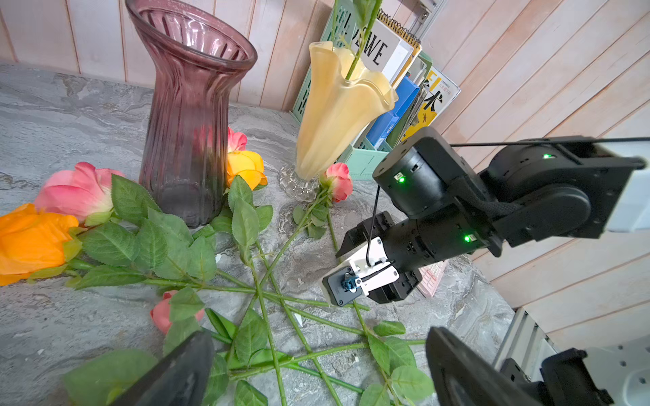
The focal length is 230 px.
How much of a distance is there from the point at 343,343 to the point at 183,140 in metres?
0.299

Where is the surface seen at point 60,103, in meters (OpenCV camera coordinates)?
(-0.380, -0.144, 0.333)

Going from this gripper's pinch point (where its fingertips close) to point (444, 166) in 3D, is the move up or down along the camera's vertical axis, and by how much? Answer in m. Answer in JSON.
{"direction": "up", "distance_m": 0.082}

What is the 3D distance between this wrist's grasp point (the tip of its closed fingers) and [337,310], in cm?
25.6

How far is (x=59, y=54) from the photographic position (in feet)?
1.232

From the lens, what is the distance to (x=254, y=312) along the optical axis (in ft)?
0.878

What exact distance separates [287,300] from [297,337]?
4.4 cm

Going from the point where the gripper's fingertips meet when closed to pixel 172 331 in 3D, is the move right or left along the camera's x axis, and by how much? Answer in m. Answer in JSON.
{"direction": "left", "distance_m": 0.134}

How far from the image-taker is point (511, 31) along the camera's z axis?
545 millimetres

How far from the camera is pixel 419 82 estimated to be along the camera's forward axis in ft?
1.690

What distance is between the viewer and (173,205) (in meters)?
0.267

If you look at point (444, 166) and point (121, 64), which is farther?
point (121, 64)

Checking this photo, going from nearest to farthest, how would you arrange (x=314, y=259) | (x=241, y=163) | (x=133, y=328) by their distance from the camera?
(x=133, y=328) < (x=241, y=163) < (x=314, y=259)

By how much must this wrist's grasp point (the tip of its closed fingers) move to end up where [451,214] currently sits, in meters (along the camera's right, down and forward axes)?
(0.120, -0.044, 0.113)

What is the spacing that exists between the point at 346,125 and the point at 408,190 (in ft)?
0.531

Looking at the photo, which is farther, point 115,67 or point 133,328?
point 115,67

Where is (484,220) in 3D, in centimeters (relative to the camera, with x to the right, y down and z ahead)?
(14.2, 1.1, 19.5)

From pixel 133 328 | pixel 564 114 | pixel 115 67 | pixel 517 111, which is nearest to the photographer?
pixel 133 328

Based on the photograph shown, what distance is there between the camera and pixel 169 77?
18.8 cm

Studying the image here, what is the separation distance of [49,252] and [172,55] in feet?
0.618

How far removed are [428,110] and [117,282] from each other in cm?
73.3

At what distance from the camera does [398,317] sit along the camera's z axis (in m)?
0.376

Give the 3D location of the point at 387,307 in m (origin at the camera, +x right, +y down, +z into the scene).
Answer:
(0.114, 0.157, 0.380)

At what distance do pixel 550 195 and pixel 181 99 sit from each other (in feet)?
0.970

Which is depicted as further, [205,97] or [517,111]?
[517,111]

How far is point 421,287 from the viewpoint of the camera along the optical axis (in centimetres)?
43.6

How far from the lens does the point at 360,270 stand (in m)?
0.257
